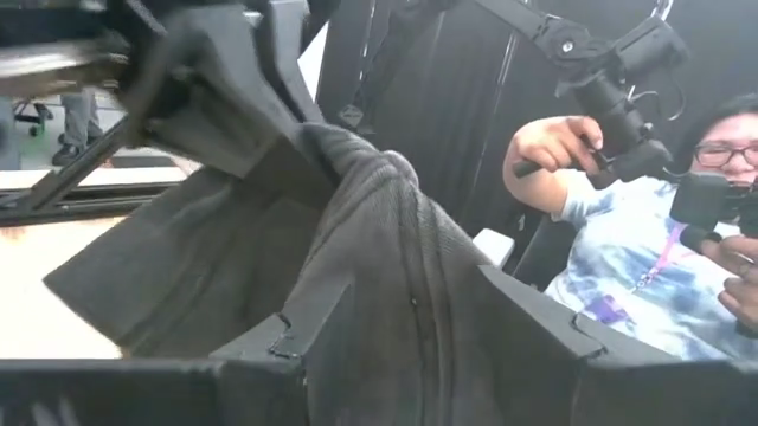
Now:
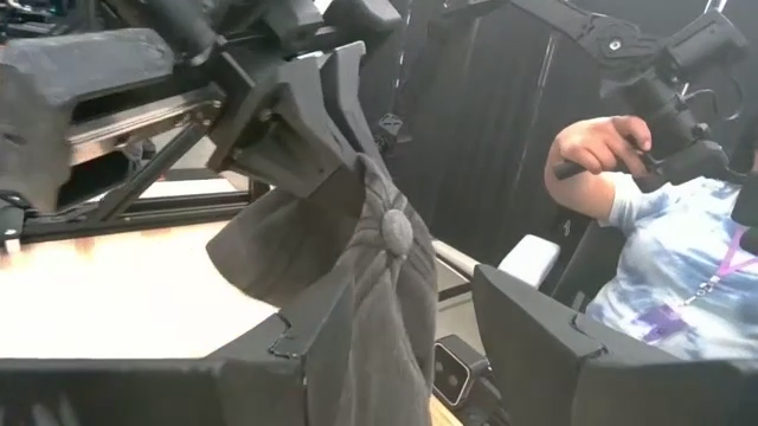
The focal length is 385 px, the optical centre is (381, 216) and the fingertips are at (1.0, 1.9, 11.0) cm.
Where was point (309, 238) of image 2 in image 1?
[248, 229]
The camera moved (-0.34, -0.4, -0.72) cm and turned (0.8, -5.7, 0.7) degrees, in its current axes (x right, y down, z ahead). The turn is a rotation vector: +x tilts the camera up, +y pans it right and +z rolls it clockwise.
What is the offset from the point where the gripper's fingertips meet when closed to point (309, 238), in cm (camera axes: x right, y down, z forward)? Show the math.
Same point in image 1: (248, 229)
Lens distortion: small, but the point shifts too little to triangulate reliably
Depth ≈ 17.5 cm
Right of the camera = (x − centre x) × depth ÷ focal length = (309 − 381) × 17.5 ÷ 385 = -3.3 cm
Down from the camera = (y − centre y) × depth ÷ focal length = (238 − 216) × 17.5 ÷ 385 = 1.0 cm
From the fingertips = (right, down, depth) − fingertips = (-3.3, 1.0, 17.5) − (1.0, 1.9, 11.0) = (-4.3, -0.9, 6.5) cm
Would closing now pinch that exact spot? no
